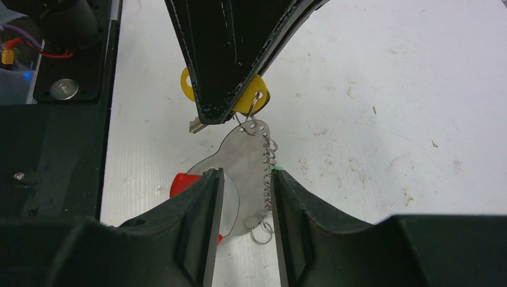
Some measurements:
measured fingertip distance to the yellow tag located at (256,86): 0.050 metres
